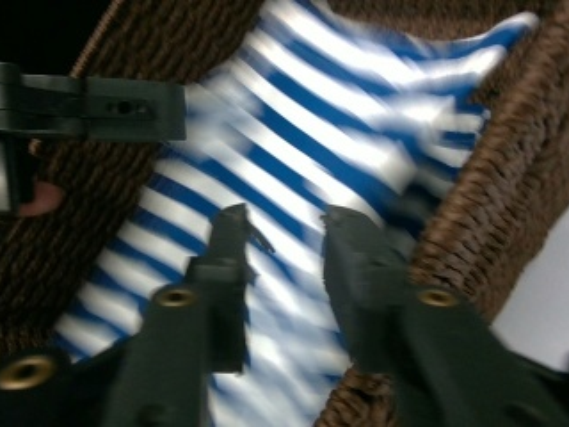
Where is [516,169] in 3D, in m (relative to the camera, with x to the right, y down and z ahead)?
(0.059, -0.011, 0.104)

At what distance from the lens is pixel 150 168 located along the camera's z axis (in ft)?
1.016

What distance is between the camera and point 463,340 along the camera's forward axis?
2.40 inches

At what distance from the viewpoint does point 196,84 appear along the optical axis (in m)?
0.313

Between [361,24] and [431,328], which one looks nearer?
[431,328]

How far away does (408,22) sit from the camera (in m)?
0.260

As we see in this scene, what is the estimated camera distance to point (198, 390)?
0.048 m

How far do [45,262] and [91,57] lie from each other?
6.04 inches

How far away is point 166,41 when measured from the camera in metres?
0.282

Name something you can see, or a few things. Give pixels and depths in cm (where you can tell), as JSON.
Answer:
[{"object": "cloth", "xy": [322, 125]}, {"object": "basket wall", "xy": [518, 134], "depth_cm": 9.4}]

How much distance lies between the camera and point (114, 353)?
2.33 inches

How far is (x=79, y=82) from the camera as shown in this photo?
0.408 feet

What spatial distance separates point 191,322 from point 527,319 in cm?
17.0

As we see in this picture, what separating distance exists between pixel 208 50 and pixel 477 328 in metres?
0.303

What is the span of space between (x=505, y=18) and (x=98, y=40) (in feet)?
0.814

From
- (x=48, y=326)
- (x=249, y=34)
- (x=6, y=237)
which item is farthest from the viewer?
(x=249, y=34)

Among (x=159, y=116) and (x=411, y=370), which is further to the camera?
(x=159, y=116)

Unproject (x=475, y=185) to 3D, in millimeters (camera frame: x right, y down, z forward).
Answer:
(44, -6, 92)
